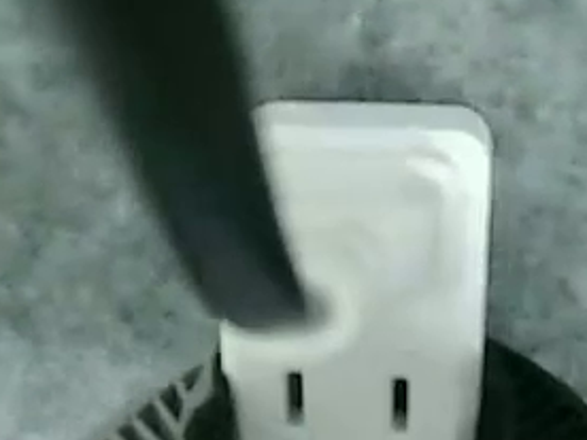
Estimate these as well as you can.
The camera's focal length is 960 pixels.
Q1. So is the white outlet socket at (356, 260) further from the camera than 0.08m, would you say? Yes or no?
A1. yes

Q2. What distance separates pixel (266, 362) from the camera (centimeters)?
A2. 11.3cm

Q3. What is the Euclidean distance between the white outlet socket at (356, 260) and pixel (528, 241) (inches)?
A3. 0.9in

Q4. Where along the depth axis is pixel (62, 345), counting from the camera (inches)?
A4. 5.2in

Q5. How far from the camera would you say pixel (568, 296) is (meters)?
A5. 0.118m

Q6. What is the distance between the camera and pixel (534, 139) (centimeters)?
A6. 11.1cm

